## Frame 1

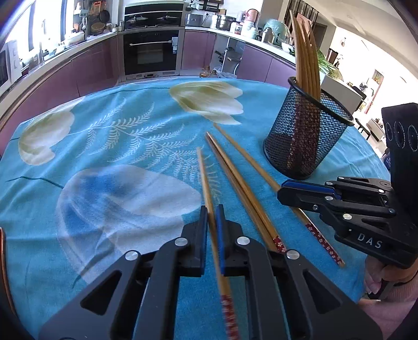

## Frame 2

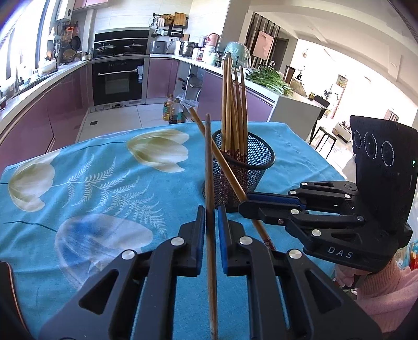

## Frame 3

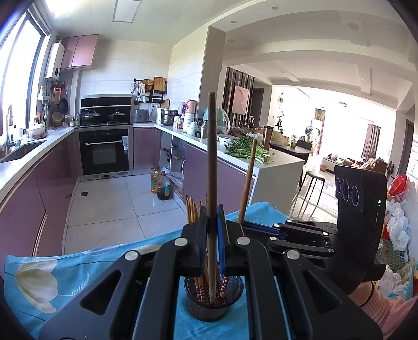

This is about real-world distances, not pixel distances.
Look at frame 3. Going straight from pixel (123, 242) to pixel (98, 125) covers 162.8 cm.
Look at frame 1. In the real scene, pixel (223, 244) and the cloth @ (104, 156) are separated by 15.3 cm, point to point.
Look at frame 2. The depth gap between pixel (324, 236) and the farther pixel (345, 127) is 333.0 cm.
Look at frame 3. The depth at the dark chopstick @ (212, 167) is 10.1 cm.
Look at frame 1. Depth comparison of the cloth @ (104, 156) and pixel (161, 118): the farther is pixel (161, 118).
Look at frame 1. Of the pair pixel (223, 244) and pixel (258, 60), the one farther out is pixel (258, 60).
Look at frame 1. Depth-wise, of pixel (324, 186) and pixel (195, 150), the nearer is pixel (324, 186).
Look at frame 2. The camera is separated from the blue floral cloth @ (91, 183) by 20.9 cm.
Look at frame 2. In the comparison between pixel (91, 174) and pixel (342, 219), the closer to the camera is pixel (342, 219).
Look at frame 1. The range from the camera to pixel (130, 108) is 19.8 cm.
